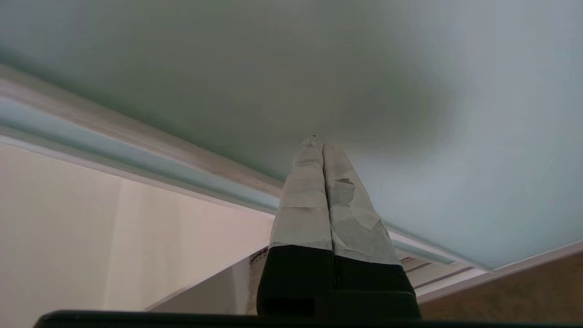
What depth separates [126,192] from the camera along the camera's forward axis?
87.0cm

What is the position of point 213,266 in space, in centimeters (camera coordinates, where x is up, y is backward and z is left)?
(-17.7, -51.3, 13.8)

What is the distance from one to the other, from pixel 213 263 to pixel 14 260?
534mm

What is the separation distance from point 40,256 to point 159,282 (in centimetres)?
36.5

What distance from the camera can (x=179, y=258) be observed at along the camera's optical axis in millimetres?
586

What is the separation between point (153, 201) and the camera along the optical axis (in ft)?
2.441

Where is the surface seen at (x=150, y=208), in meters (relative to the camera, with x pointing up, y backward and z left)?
(-0.110, -0.743, 0.359)

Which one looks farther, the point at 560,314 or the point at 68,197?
the point at 68,197

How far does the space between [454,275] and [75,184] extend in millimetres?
1053

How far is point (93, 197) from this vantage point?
88.4cm

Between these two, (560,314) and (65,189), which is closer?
(560,314)

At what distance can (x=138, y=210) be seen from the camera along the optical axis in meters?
0.782

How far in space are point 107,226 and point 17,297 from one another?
0.835 ft

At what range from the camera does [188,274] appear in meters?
0.550

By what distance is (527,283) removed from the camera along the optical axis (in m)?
0.637

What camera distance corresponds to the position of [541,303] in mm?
613

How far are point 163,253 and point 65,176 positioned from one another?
476 millimetres

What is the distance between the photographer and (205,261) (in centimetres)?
53.3

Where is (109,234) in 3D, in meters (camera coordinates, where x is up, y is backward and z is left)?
(-0.200, -0.839, 0.528)

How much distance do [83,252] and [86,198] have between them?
6.41 inches
